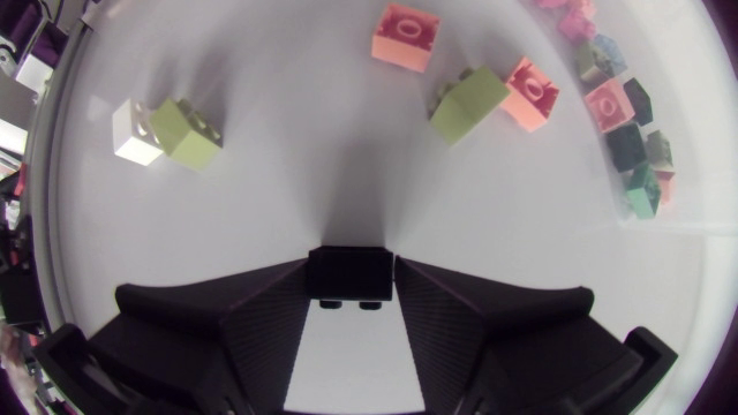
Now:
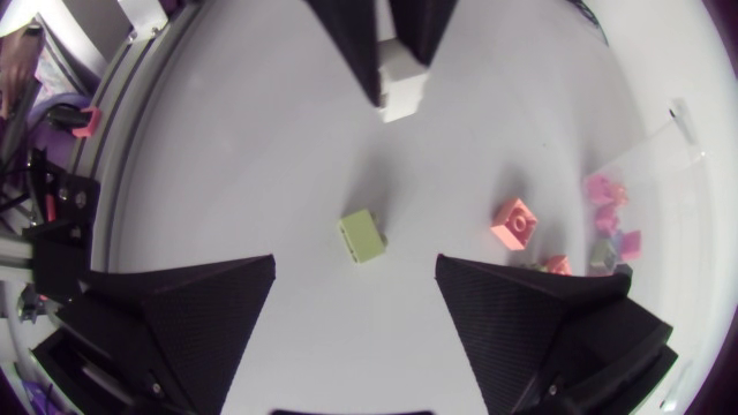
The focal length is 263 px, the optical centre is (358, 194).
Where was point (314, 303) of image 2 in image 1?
[177, 241]
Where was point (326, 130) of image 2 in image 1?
[163, 64]
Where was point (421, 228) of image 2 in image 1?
[268, 97]
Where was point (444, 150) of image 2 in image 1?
[283, 12]
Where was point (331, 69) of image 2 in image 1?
[167, 18]
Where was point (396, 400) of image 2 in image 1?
[333, 360]
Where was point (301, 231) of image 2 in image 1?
[151, 165]
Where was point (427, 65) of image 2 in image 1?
out of view
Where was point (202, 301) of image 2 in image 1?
on the gripper
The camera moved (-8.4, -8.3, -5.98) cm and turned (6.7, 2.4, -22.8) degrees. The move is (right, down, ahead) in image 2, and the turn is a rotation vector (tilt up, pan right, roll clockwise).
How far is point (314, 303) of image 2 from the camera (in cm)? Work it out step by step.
Match in image 1: (177, 241)
Lens distortion: too large to triangulate
Depth by eye ~ 17.9 cm
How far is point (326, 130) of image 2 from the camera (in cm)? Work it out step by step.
Match in image 1: (163, 64)
Lens distortion: too large to triangulate
Depth by eye ~ 21.0 cm
